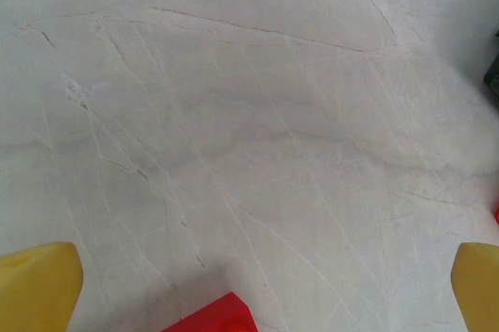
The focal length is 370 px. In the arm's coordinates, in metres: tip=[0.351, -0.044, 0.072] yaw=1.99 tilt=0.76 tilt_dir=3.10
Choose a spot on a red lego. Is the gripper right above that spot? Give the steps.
Red lego: pixel (224, 324)
Going straight down, the gripper lands at: (212, 243)
Error right in the image ≈ -0.001 m
Error up in the image ≈ -0.024 m
Image right, in the arm's axes = (cos(yaw), sin(yaw)) = (cos(1.99), sin(1.99)) = (-0.407, 0.913)
Image up, in the arm's axes = (-sin(yaw), cos(yaw)) = (-0.913, -0.407)
Move = error right × image right + error up × image up = -0.001 × (-0.407, 0.913) + (-0.024) × (-0.913, -0.407) = (0.022, 0.009) m
New position = tip + move = (0.351, -0.044) + (0.022, 0.009) = (0.373, -0.035) m
Distance to move = √(0.022² + 0.009²) = 0.024 m
Lined up (within 0.02 m)? 0.024 ≥ 0.02, so no
